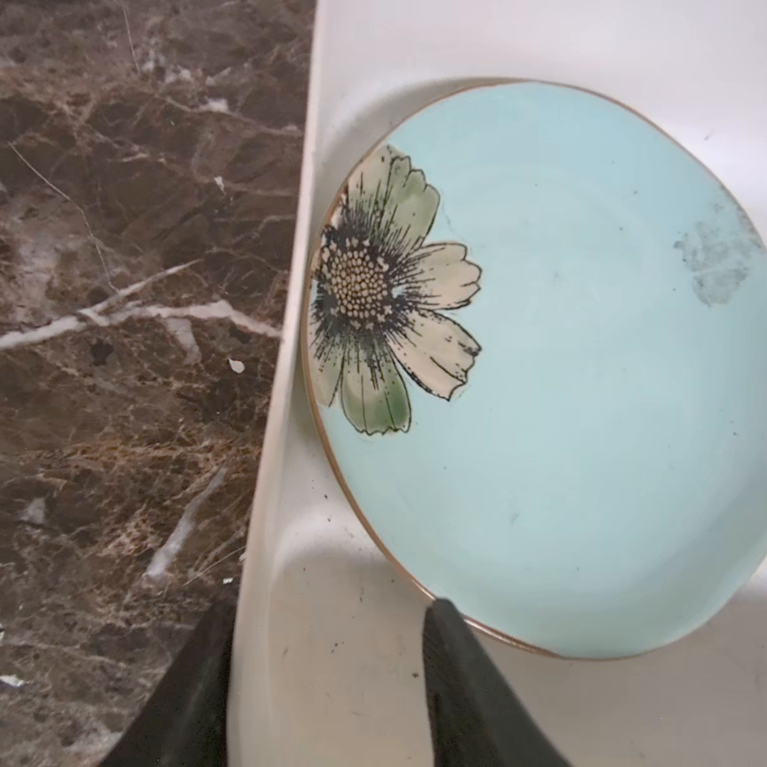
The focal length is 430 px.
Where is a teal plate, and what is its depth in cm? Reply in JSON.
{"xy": [553, 360], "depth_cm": 16.9}
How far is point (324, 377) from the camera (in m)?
0.144
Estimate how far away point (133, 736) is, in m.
0.061
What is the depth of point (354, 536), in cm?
15.9
